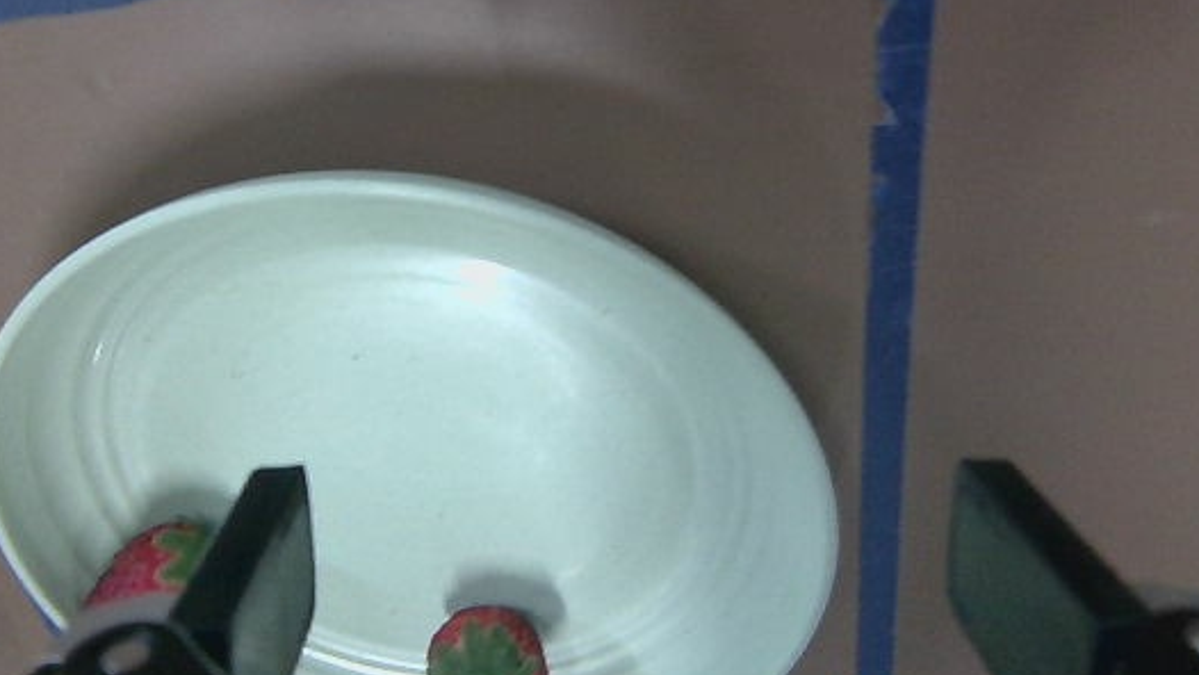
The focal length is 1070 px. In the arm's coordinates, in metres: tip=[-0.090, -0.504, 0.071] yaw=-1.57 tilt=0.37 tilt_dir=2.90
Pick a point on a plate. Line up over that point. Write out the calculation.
Plate: pixel (529, 425)
Spot straight below the gripper: (639, 285)
Error right in the picture: about -0.024 m
Error up in the picture: about -0.050 m
Picture right, in the arm's axes = (cos(yaw), sin(yaw)) = (cos(-1.57), sin(-1.57)) = (0.001, -1.000)
Picture up, in the arm's axes = (-sin(yaw), cos(yaw)) = (1.000, 0.001)
Move = error right * picture right + error up * picture up = -0.024 * (0.001, -1.000) + (-0.050) * (1.000, 0.001) = (-0.050, 0.024) m
Target = tip + move = (-0.090, -0.504) + (-0.050, 0.024) = (-0.140, -0.480) m
Length of the move = sqrt((-0.050)^2 + 0.024^2) = 0.055 m
Already lined up (within 0.02 m)? 0.055 >= 0.02, so no
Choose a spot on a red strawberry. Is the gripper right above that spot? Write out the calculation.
Red strawberry: pixel (484, 655)
Spot straight below the gripper: (639, 285)
Error right in the picture: about -0.037 m
Error up in the picture: about -0.116 m
Picture right, in the arm's axes = (cos(yaw), sin(yaw)) = (cos(-1.57), sin(-1.57)) = (0.001, -1.000)
Picture up, in the arm's axes = (-sin(yaw), cos(yaw)) = (1.000, 0.001)
Move = error right * picture right + error up * picture up = -0.037 * (0.001, -1.000) + (-0.116) * (1.000, 0.001) = (-0.116, 0.037) m
Target = tip + move = (-0.090, -0.504) + (-0.116, 0.037) = (-0.206, -0.467) m
Length of the move = sqrt((-0.116)^2 + 0.037^2) = 0.122 m
Lined up (within 0.02 m)? 0.122 >= 0.02, so no
